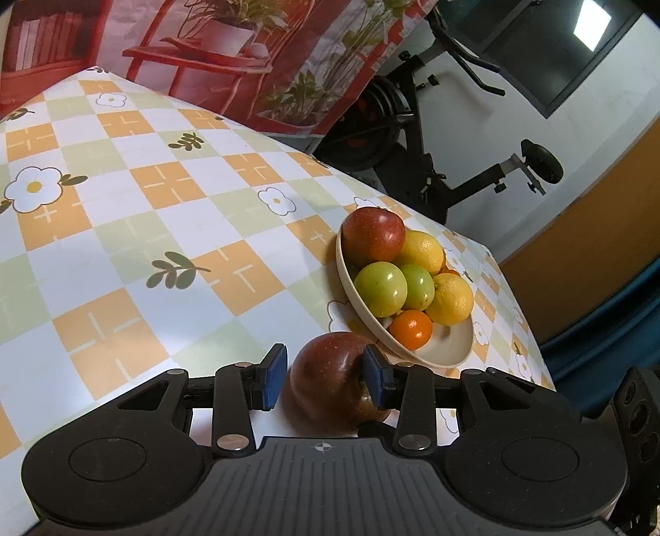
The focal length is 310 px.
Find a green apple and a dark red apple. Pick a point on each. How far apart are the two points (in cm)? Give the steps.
Green apple: pixel (381, 287), depth ≈ 25.2 cm
Dark red apple: pixel (372, 231), depth ≈ 27.0 cm
Gap in the image plane ≈ 4.9 cm
Depth gap = 27.0 − 25.2 = 1.8 cm
Total distance = √(gap in the image plane² + depth gap²) = √(4.9² + 1.8²) = 5.2 cm
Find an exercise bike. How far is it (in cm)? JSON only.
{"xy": [363, 140], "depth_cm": 129.1}
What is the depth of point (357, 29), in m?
0.787
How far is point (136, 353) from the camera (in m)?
0.153
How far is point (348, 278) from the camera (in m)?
0.258
